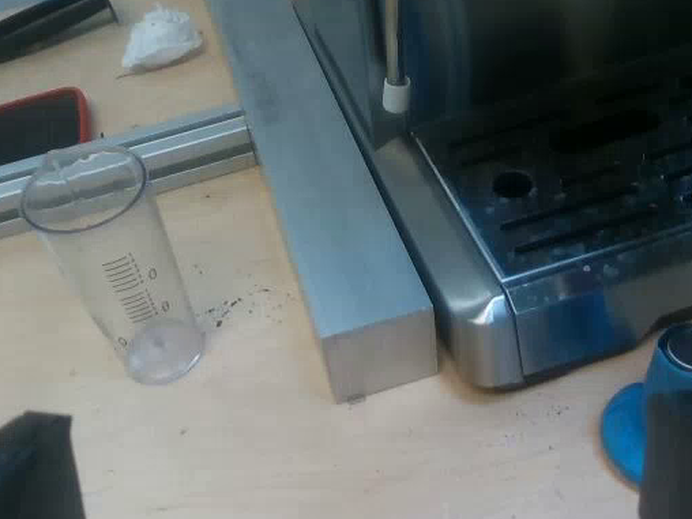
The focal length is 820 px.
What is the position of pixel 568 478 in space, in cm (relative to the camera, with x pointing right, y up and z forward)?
(9.4, -9.3, 35.1)

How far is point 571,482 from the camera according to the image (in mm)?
349

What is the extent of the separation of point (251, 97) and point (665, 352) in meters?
0.28

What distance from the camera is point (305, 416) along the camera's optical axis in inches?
15.29

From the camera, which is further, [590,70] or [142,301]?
[590,70]

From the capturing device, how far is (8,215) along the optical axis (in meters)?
0.49

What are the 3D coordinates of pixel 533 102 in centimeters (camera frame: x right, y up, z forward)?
(9.7, 8.1, 43.4)

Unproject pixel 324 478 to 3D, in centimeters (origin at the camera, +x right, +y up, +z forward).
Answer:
(-0.9, -9.7, 36.5)

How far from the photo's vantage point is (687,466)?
105mm

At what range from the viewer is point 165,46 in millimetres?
591

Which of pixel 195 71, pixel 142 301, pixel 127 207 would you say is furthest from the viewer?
pixel 195 71

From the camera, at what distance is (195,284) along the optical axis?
457mm

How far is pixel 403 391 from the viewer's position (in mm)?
391

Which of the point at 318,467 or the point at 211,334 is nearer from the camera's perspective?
the point at 318,467

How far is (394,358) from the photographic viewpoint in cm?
37.6

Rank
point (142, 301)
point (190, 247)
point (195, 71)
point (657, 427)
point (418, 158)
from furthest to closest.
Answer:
point (195, 71), point (190, 247), point (418, 158), point (142, 301), point (657, 427)

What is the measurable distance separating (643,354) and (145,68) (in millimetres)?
401

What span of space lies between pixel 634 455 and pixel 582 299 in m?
0.07

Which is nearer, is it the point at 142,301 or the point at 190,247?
the point at 142,301

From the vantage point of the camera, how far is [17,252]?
19.32 inches

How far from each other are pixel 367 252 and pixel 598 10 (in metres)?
0.17

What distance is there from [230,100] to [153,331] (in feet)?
0.77

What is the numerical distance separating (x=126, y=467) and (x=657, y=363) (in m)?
0.24
